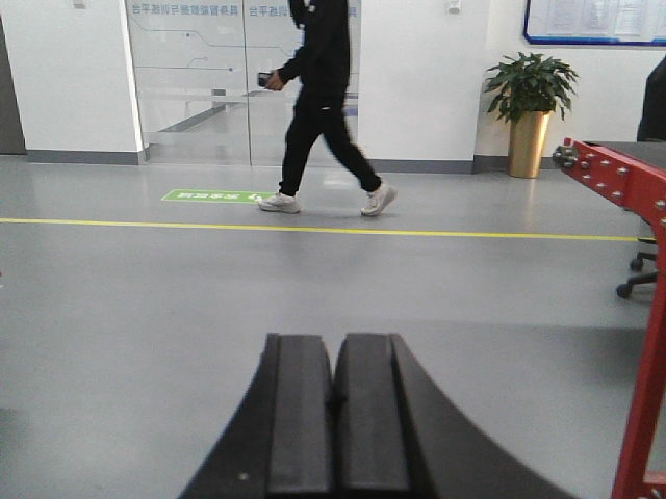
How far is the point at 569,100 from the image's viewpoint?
3956 millimetres

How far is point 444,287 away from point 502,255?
51.1 centimetres

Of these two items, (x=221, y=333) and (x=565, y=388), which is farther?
(x=221, y=333)

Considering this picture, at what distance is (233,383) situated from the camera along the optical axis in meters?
1.588

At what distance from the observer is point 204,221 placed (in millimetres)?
2970

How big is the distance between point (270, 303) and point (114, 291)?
26.30 inches

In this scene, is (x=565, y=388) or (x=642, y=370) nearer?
(x=642, y=370)

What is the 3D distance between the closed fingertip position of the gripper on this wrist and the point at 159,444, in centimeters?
141.3

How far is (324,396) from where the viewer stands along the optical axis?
3.85 inches

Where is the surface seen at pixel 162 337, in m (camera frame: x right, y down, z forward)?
(-0.608, 0.372, 1.827)

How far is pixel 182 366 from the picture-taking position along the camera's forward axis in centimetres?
166.6

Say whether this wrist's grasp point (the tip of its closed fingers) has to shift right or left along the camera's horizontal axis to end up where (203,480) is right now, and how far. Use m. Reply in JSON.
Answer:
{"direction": "left", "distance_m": 0.019}

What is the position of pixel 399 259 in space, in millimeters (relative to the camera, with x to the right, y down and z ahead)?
(318, 129, 2489)

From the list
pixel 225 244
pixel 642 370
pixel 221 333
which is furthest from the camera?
pixel 225 244

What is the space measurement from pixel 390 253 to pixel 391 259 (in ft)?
0.239

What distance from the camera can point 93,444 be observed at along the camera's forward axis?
134.9cm

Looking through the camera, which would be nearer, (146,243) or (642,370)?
(642,370)

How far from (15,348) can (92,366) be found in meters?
0.323

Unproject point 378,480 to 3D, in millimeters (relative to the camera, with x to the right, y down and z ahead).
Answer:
(6, 34, 70)

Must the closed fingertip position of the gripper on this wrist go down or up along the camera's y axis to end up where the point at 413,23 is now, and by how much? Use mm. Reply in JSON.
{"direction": "up", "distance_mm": 1617}

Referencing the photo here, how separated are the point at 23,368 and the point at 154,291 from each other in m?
0.592

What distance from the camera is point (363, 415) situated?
3.32 inches

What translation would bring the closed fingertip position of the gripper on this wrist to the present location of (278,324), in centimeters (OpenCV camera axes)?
(-20.6, 31.3, 178.6)

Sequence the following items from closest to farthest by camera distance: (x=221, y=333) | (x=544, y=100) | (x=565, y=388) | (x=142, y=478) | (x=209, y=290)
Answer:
(x=142, y=478), (x=565, y=388), (x=221, y=333), (x=209, y=290), (x=544, y=100)

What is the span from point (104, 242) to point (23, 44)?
2.365 m

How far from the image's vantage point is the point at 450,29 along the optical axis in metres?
3.883

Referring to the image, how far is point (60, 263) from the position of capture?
2430mm
